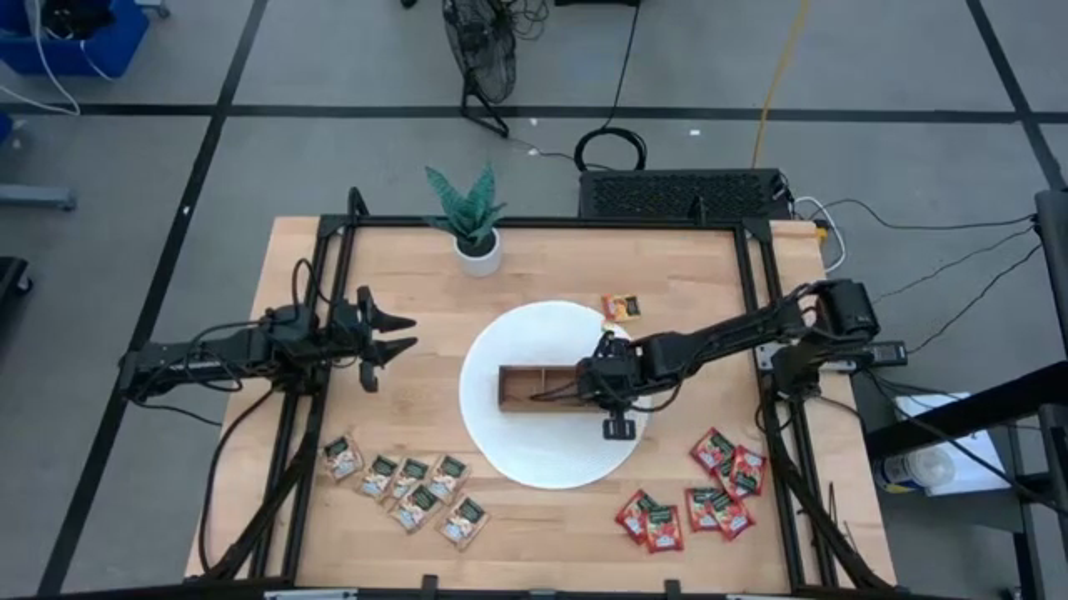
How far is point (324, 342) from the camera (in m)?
0.858
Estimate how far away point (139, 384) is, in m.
0.869
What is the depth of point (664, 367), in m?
0.759
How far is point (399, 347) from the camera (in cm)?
88.3
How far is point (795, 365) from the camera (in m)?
0.872
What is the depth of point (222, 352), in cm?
85.2
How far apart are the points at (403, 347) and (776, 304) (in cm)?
57.4
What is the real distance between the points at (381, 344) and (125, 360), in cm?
44.4
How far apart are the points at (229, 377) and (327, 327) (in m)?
0.221
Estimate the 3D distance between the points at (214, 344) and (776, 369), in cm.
94.3
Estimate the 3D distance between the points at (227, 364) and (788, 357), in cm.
92.8
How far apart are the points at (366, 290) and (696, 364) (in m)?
0.549
